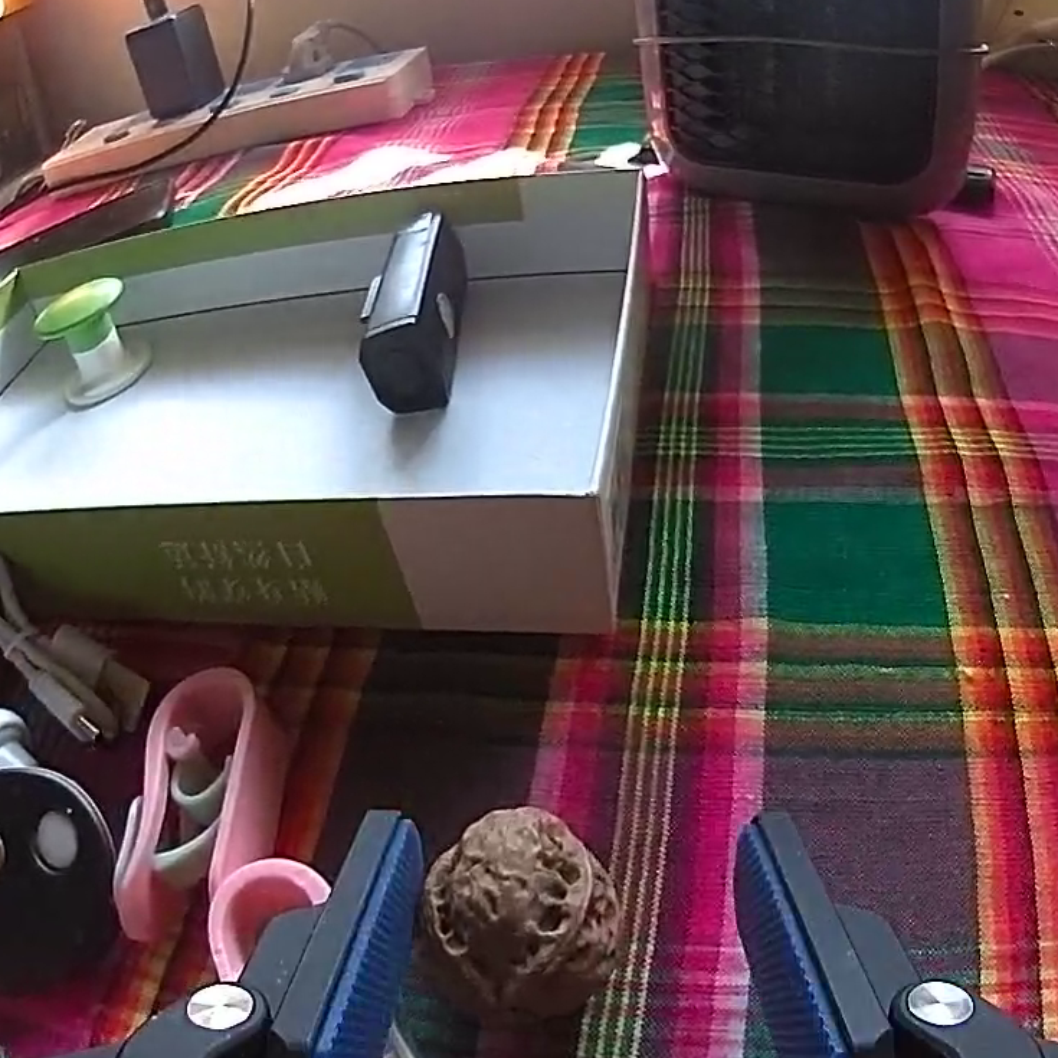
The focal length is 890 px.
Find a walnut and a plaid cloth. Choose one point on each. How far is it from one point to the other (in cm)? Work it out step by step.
Walnut: pixel (523, 917), depth ~ 11.0 cm
Plaid cloth: pixel (1051, 553), depth ~ 16.9 cm
Gap in the image plane ~ 12.0 cm
Depth gap = 16.9 - 11.0 = 5.9 cm
Straight-line distance = sqrt(gap in the image plane**2 + depth gap**2) = sqrt(12.0**2 + 5.9**2) = 13.4 cm
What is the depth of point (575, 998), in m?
0.12
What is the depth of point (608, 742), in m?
0.15
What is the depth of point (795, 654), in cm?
16.2
